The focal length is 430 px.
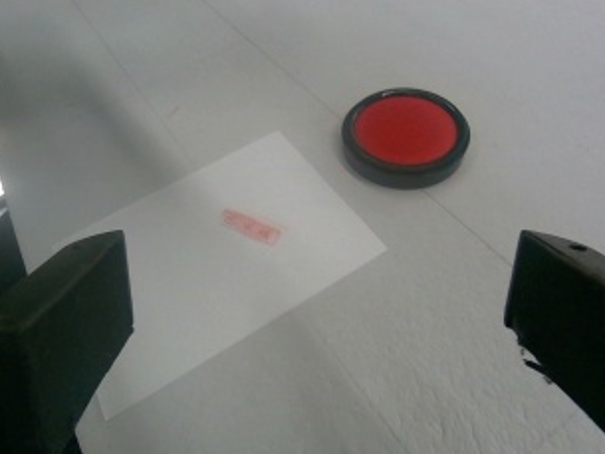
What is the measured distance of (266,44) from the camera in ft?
1.048

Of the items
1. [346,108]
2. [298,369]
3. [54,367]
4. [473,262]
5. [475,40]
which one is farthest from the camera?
[475,40]

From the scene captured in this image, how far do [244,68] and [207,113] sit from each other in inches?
2.03

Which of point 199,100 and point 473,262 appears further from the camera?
point 199,100

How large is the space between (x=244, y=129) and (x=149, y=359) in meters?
0.148

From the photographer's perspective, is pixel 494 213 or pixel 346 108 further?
pixel 346 108

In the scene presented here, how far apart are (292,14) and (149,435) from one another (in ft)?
1.014

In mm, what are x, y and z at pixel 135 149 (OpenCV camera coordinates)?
(-105, -49, 266)

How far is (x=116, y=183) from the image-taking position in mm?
251

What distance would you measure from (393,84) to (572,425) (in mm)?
209

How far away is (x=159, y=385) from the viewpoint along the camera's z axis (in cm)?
18.2

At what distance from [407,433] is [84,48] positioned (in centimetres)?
35.3

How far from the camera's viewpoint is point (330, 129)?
263 millimetres

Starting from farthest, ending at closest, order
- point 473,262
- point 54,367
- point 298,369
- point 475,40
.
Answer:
point 475,40, point 473,262, point 298,369, point 54,367

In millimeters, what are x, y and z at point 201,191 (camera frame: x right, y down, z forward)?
(-58, -20, 243)

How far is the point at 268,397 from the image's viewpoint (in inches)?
6.97

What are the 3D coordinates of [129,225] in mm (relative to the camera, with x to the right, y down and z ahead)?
(-95, -1, 233)

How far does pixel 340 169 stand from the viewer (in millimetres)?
244

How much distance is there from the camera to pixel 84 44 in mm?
339

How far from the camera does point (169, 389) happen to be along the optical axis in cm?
18.1

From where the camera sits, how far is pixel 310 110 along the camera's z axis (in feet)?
0.902

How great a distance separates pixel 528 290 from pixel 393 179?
0.463 feet

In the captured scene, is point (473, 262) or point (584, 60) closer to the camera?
point (473, 262)
